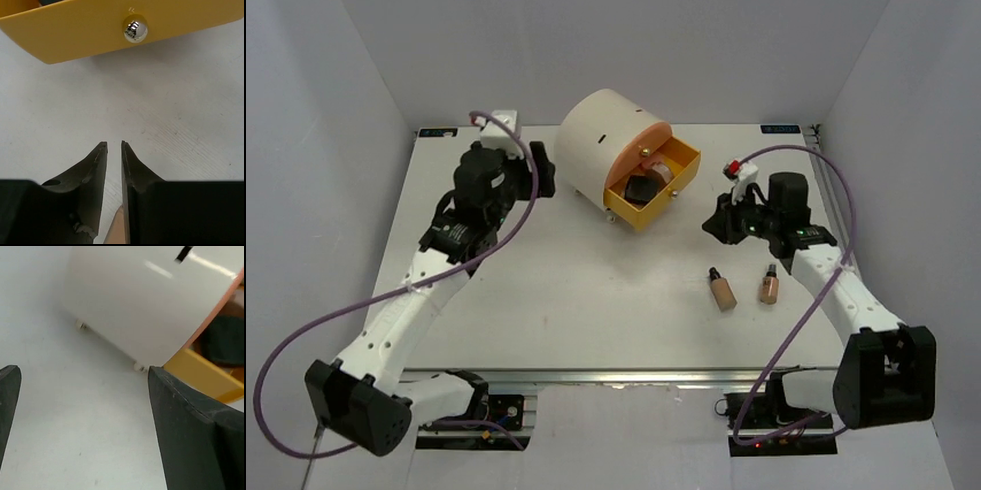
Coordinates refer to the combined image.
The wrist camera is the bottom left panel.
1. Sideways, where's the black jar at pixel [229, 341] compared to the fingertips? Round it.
It's 7 in to the right.
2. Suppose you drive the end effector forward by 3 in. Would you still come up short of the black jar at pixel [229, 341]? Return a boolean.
true
